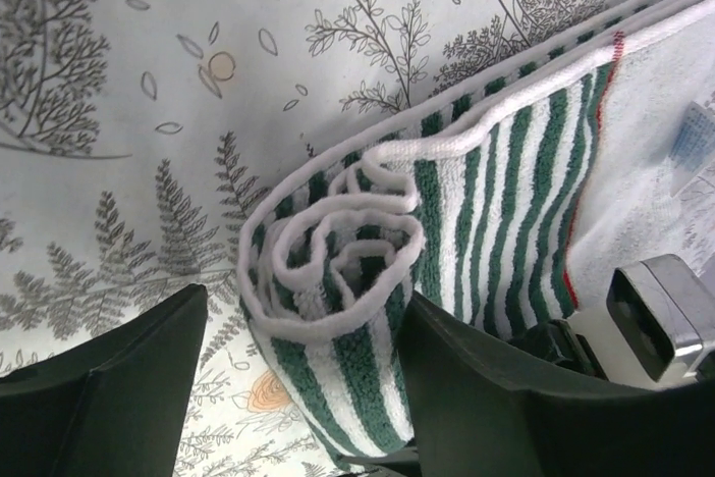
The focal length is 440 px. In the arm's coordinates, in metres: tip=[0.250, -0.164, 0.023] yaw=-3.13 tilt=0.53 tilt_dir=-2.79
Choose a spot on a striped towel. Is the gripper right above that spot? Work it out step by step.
Striped towel: at (429, 209)
Spot straight below the gripper: (298, 294)
Offset right in the image: about 0.052 m
Offset up in the image: about 0.017 m
Image right, in the arm's axes = (cos(yaw), sin(yaw)) = (cos(-3.13), sin(-3.13)) = (-1.000, -0.012)
Image up, in the arm's axes = (-sin(yaw), cos(yaw)) = (0.012, -1.000)
Move = offset right * image right + offset up * image up = 0.052 * (-1.000, -0.012) + 0.017 * (0.012, -1.000) = (-0.052, -0.018) m
New position = tip + move = (0.250, -0.164) + (-0.052, -0.018) = (0.198, -0.182) m
Distance to move = sqrt((-0.052)^2 + (-0.018)^2) = 0.055 m
Lined up (within 0.02 m)? 0.055 >= 0.02, so no
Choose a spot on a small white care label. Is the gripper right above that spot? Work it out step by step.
Small white care label: at (702, 143)
Spot straight below the gripper: (298, 294)
Offset right in the image: about 0.214 m
Offset up in the image: about 0.011 m
Image right, in the arm's axes = (cos(yaw), sin(yaw)) = (cos(-3.13), sin(-3.13)) = (-1.000, -0.012)
Image up, in the arm's axes = (-sin(yaw), cos(yaw)) = (0.012, -1.000)
Move = offset right * image right + offset up * image up = 0.214 * (-1.000, -0.012) + 0.011 * (0.012, -1.000) = (-0.214, -0.014) m
New position = tip + move = (0.250, -0.164) + (-0.214, -0.014) = (0.036, -0.178) m
Distance to move = sqrt((-0.214)^2 + (-0.014)^2) = 0.214 m
Lined up (within 0.02 m)? 0.214 >= 0.02, so no
